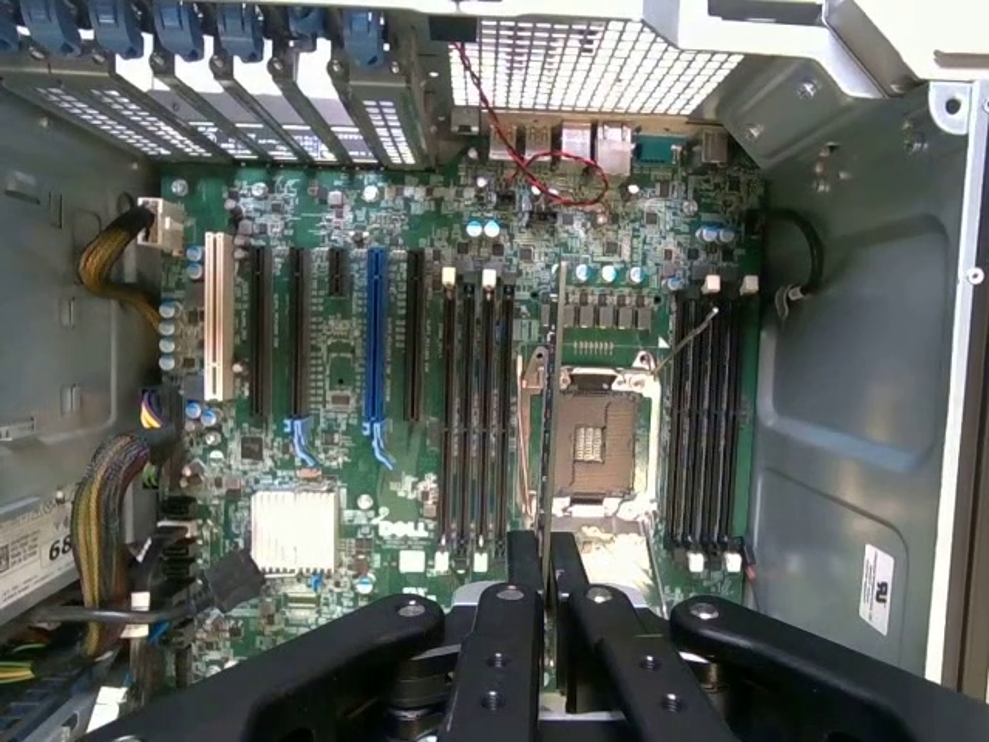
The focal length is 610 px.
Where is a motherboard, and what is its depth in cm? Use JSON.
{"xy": [418, 364], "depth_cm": 32.0}
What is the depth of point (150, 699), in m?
0.308
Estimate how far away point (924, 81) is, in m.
0.181
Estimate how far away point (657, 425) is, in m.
0.331
